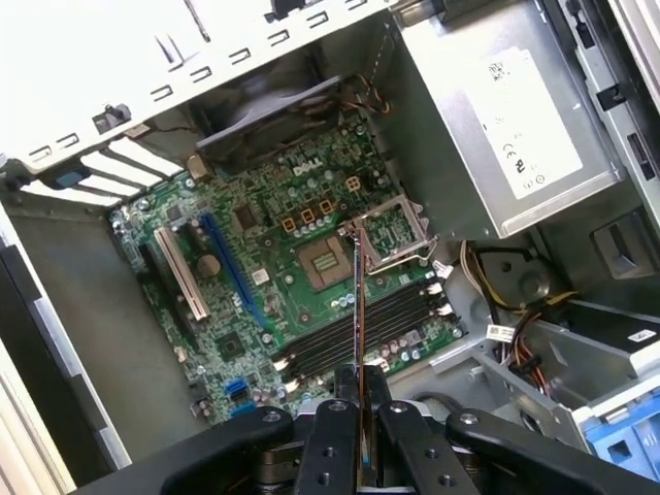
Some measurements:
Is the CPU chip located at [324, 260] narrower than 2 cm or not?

no

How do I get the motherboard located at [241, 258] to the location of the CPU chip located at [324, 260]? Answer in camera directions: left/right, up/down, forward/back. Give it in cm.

7.4 cm right, then 0.2 cm down, then 0.1 cm forward

